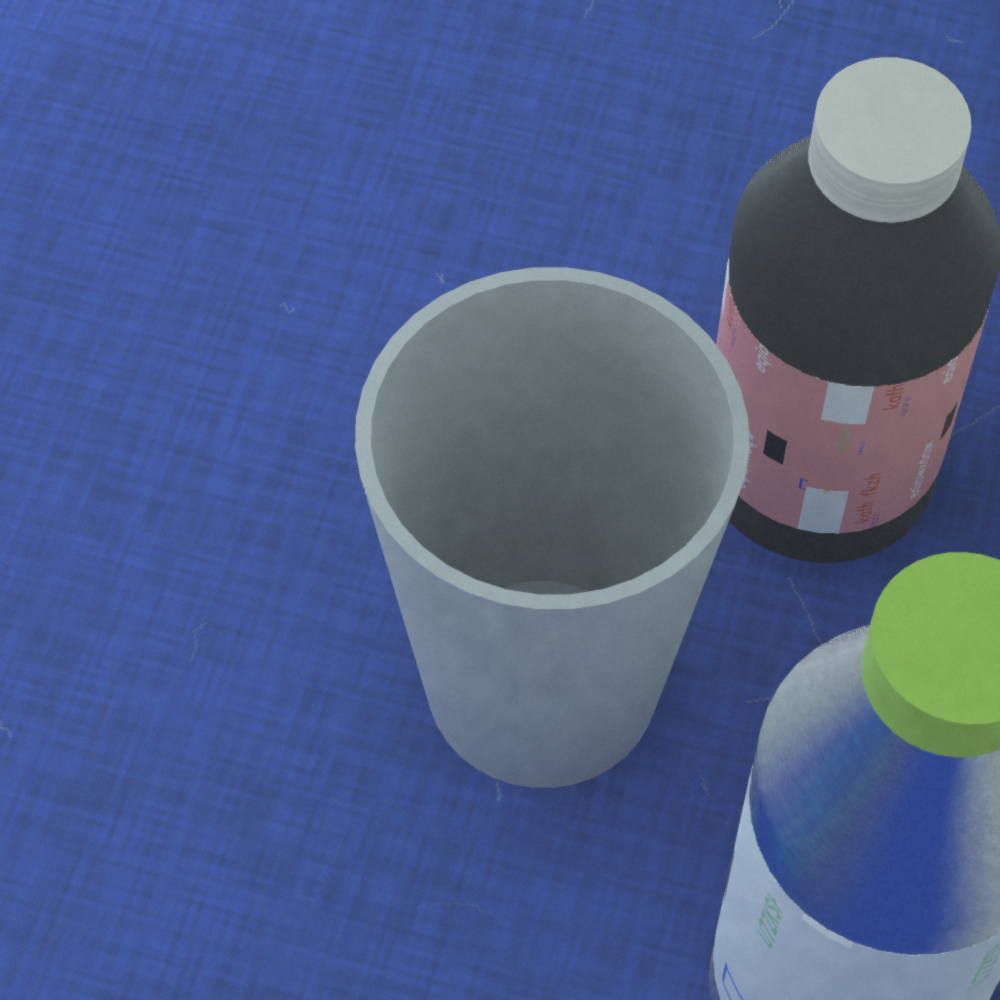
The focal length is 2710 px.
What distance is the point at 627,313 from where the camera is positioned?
532 millimetres

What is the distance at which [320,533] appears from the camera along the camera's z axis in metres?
0.629

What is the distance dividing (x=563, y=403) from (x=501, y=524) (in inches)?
1.76

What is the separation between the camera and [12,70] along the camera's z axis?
69.3 centimetres

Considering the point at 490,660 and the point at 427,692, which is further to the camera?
the point at 427,692

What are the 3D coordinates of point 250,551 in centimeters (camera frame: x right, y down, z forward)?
(-5.8, 1.2, 62.7)

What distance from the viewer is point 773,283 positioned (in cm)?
54.6

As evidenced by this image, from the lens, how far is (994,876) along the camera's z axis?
45.5 centimetres

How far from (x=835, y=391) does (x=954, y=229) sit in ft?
0.143

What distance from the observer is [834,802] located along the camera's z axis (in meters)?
0.453

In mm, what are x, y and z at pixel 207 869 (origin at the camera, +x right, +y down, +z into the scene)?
(-64, 80, 590)

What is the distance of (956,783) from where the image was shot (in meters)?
0.439

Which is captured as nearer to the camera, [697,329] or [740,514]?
[697,329]

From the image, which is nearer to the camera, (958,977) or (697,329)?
(958,977)

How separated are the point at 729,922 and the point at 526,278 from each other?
132 millimetres

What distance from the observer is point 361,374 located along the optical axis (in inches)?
25.58

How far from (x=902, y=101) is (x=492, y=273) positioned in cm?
16.2
